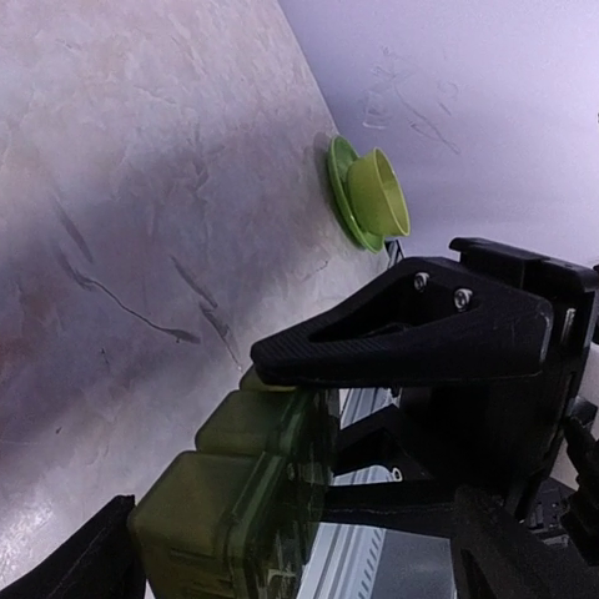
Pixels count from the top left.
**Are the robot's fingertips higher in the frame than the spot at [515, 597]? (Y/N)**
Y.

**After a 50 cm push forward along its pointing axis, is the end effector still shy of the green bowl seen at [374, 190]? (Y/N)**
N.

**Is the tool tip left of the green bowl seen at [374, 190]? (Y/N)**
Y.

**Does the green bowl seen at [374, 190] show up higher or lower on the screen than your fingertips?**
Higher.

